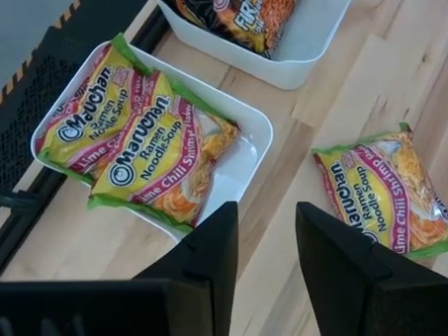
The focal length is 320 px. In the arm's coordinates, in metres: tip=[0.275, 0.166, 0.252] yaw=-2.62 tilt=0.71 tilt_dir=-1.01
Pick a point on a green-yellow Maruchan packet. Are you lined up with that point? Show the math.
Green-yellow Maruchan packet: pixel (387, 203)
Where the gripper would land if lowered vertically: (256, 262)
Gap right in the image ≈ 0.130 m
Gap up in the image ≈ 0.052 m
Image right, in the arm's axes = (cos(yaw), sin(yaw)) = (cos(-2.62), sin(-2.62)) = (-0.867, -0.498)
Image up, in the arm's axes = (-sin(yaw), cos(yaw)) = (0.498, -0.867)
Move = gap right × image right + gap up × image up = 0.130 × (-0.867, -0.498) + 0.052 × (0.498, -0.867) = (-0.087, -0.110) m
New position = tip + move = (0.275, 0.166) + (-0.087, -0.110) = (0.188, 0.056) m
Distance to move = √((-0.087)² + (-0.110)²) = 0.140 m
Lined up (within 0.02 m)? 0.140 ≥ 0.02, so no
